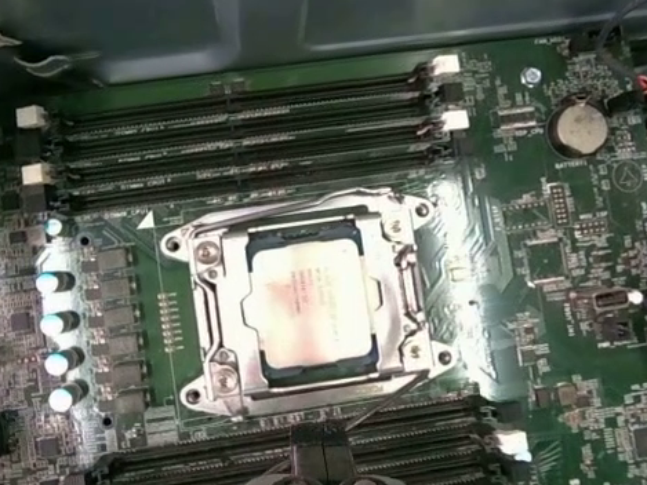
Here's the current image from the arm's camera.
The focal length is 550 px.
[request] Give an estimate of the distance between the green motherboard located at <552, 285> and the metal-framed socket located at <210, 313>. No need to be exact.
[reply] 0.13 m.
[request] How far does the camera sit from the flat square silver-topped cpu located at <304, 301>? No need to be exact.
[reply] 0.20 m.
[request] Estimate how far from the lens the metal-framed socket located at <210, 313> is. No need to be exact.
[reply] 0.20 m.
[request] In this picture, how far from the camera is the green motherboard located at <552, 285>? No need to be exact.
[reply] 0.22 m.
